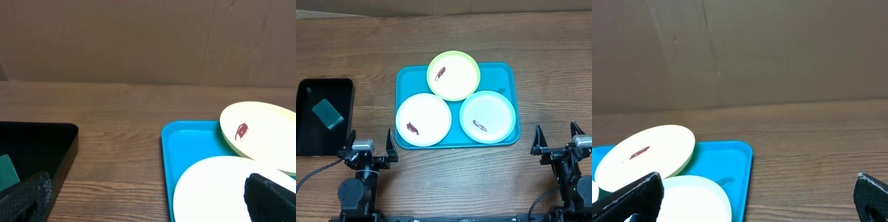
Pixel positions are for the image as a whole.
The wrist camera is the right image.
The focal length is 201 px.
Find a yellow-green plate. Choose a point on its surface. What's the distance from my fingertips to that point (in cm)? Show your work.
Where the fingertips would meet: at (757, 183), depth ~ 9.5 cm
Yellow-green plate: at (646, 157), depth ~ 42.2 cm
Ahead = object depth - fingertip depth = 42.2 - 9.5 = 32.7 cm
Right of the fingertips ~ -23.5 cm
Down from the fingertips ~ 6.4 cm
Distance = sqrt(ahead**2 + right**2 + down**2) = sqrt(32.7**2 + (-23.5)**2 + 6.4**2) = 40.8 cm
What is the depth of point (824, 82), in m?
0.577
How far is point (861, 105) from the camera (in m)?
0.546
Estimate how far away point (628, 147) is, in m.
0.436
